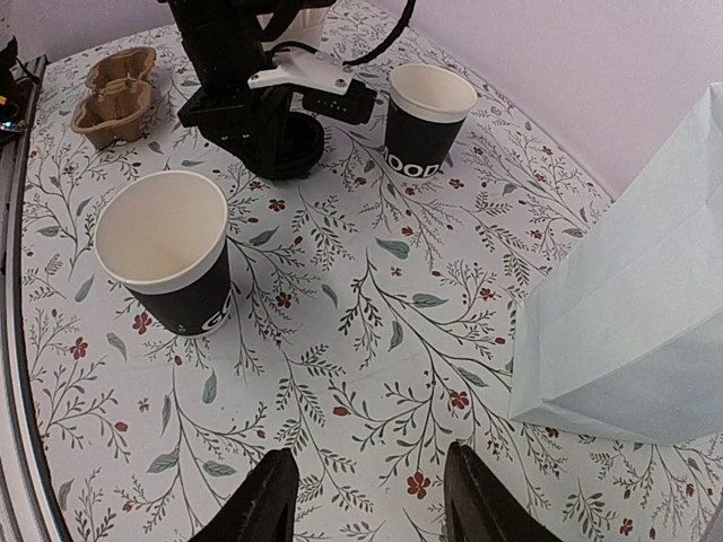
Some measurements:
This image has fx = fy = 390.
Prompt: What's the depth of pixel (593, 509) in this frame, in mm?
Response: ~241 millimetres

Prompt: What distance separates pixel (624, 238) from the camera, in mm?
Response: ~192 millimetres

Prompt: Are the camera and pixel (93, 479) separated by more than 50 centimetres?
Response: No

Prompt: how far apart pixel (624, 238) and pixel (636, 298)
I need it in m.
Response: ~0.042 metres

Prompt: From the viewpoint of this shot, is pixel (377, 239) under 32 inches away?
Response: Yes

